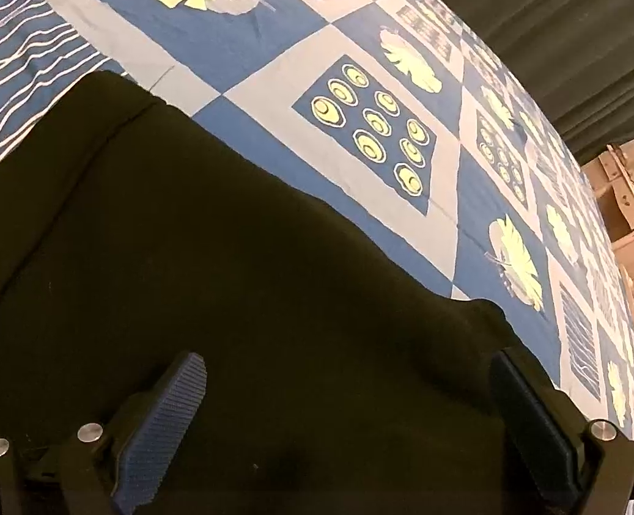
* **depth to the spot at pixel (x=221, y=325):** 13.7 centimeters
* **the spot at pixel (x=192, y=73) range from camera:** 22.3 centimeters
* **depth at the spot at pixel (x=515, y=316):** 34.5 centimeters
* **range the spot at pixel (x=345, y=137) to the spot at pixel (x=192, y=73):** 13.3 centimeters
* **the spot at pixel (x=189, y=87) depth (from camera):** 21.6 centimeters
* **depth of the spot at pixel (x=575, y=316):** 48.7 centimeters
